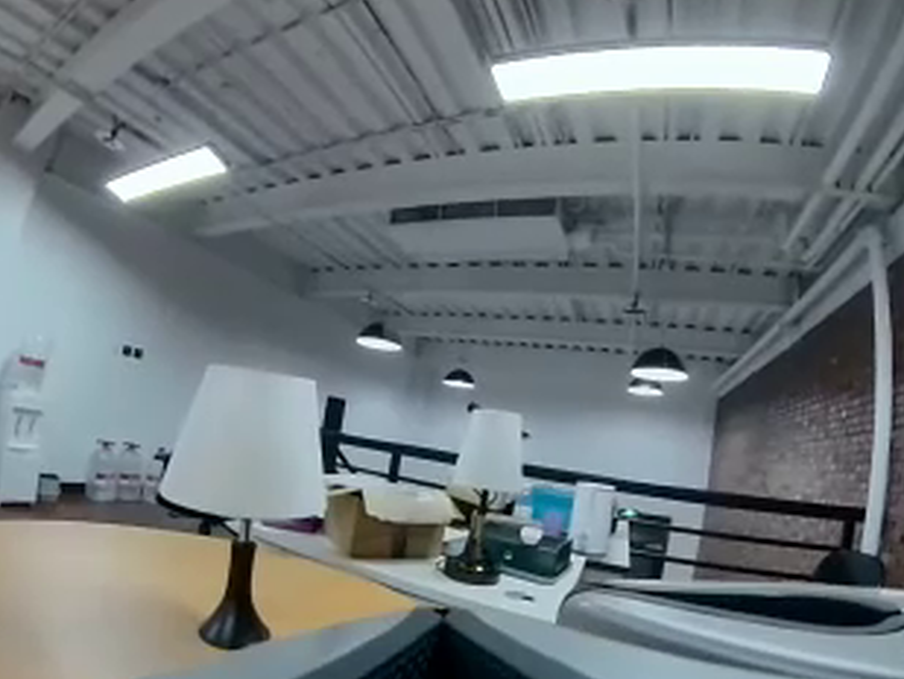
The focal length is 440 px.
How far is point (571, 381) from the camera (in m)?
5.220
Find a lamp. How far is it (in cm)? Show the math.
Position in the image: (247, 455)
Opposite edges: (182, 507), (323, 507)
Size in the image = 323 - 182 = 141 px
Actual size ≈ 16.7 cm
Distance from the camera = focal length * actual size / size in the image = 440 * 16.7 / 141 = 52.1 cm
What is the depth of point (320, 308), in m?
5.900
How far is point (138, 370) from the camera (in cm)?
385.0
